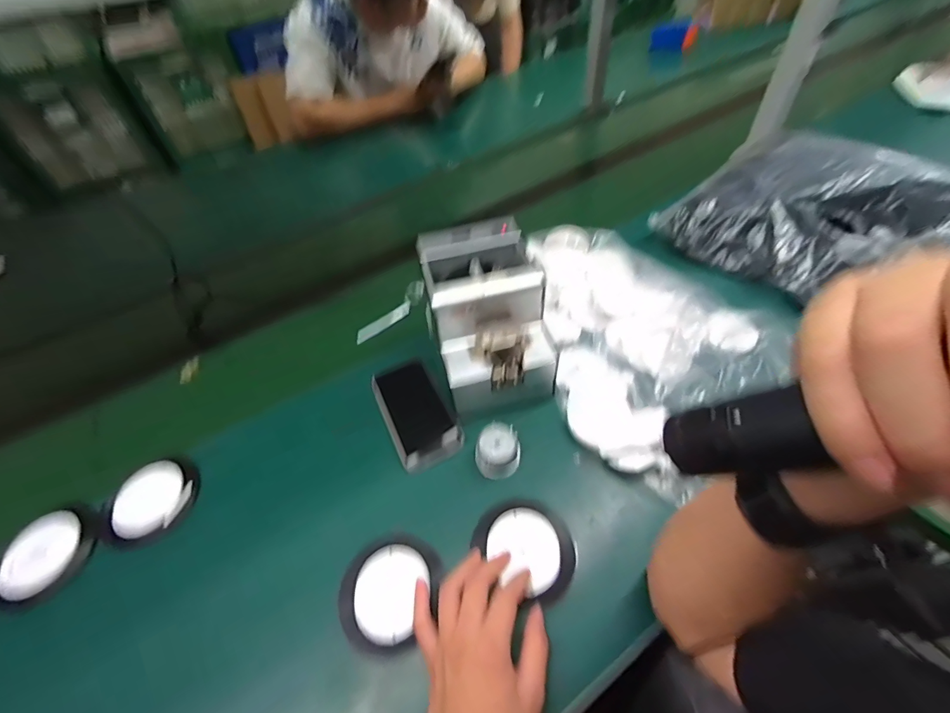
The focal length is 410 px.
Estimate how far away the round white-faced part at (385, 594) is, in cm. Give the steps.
Opposite edges: (395, 532), (395, 654)
Physical size ≈ 11.4 cm
Size in the image = 654 − 532 = 122 px
Distance = focal length × physical size / size in the image = 410 × 11.4 / 122 = 38.3 cm
